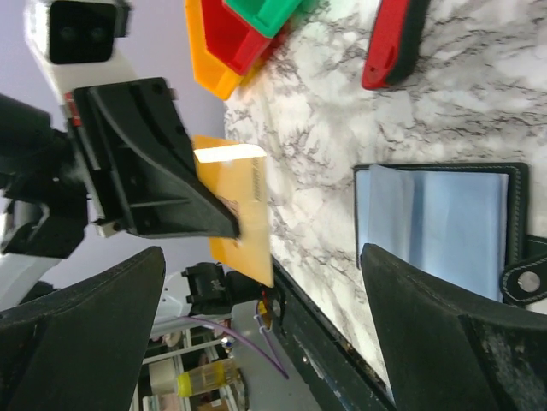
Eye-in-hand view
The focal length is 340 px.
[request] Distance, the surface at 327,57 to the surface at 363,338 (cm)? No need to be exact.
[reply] 30
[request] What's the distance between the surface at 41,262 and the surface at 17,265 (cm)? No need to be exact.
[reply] 2
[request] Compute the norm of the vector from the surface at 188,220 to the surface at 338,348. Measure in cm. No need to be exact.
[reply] 30
